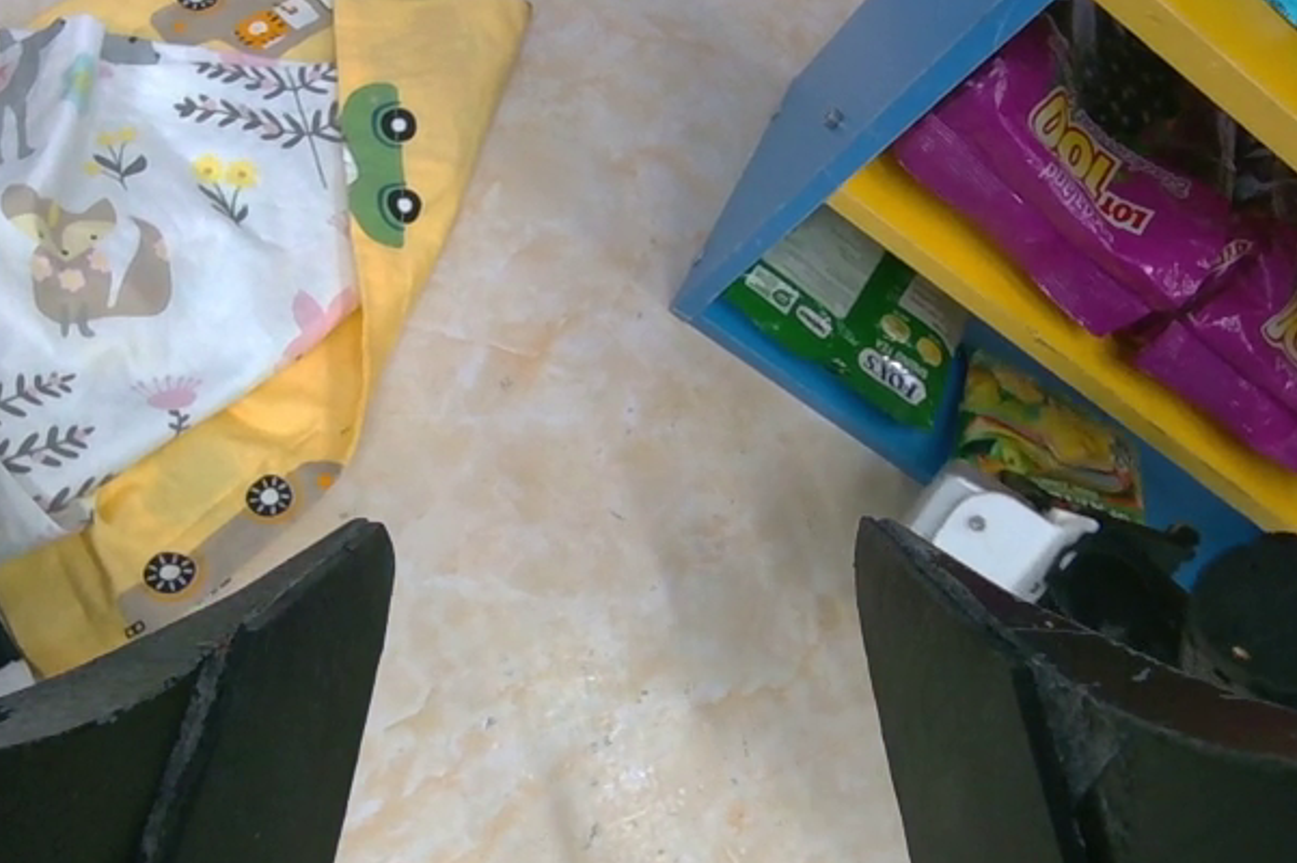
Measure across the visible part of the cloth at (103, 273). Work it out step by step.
True size ≈ 18.7 cm
Endpoints: (50, 22), (143, 455)
Apparent size = √((143 - 50)² + (455 - 22)²) = 443 px
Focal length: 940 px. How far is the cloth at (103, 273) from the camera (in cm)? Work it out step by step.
Depth = focal length × true size / apparent size = 940 × 18.7 / 443 = 39.7 cm
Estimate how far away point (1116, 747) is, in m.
0.071
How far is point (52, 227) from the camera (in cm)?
36.0
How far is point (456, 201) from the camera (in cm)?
46.5
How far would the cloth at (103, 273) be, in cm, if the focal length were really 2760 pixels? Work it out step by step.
Depth = focal length × true size / apparent size = 2760 × 18.7 / 443 = 116.5 cm
